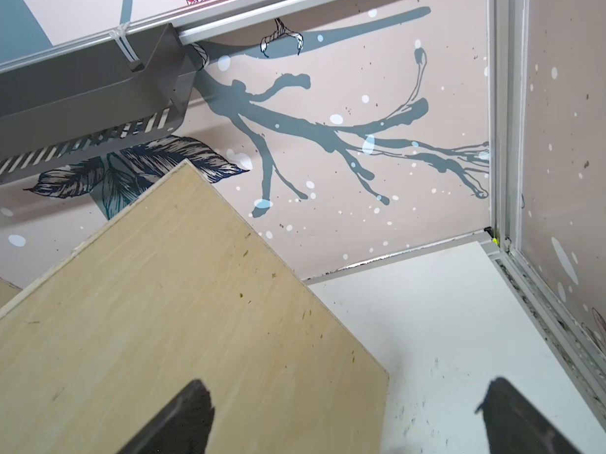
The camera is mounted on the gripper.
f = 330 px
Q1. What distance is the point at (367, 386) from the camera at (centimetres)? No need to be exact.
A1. Maybe 34 cm.

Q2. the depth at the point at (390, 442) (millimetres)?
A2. The camera is 370 mm from the point at (390, 442).

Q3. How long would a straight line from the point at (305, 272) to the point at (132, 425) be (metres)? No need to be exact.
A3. Straight line: 0.47 m.

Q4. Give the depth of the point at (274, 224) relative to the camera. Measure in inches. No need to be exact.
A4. 24 in.

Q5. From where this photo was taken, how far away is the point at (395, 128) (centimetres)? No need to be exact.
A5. The camera is 50 cm from the point at (395, 128).

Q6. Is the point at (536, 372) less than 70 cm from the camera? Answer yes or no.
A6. Yes.

